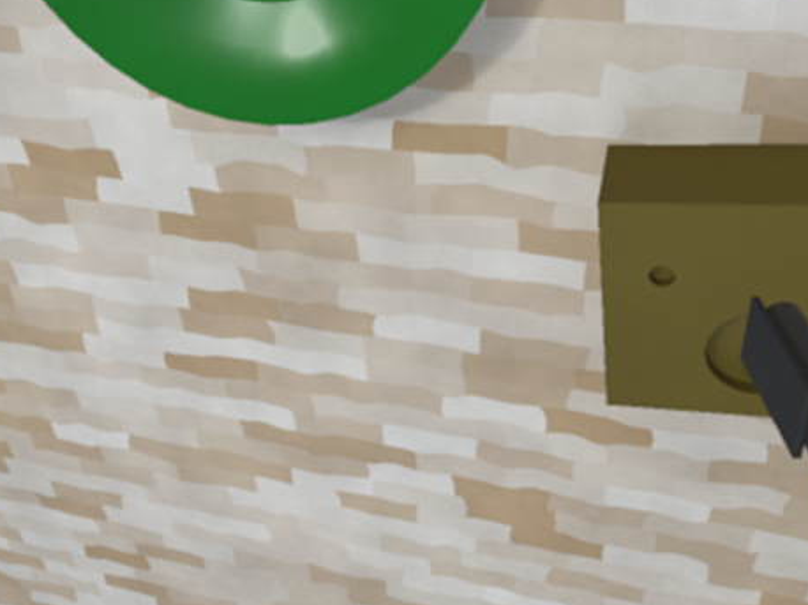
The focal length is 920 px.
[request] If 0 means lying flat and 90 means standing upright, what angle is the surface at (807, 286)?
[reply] 0 deg.
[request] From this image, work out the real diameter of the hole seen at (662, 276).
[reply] 0.008 m.
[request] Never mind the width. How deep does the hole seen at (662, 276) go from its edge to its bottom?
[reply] 0.004 m.
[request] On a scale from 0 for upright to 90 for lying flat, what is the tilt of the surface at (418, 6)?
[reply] 66 deg.
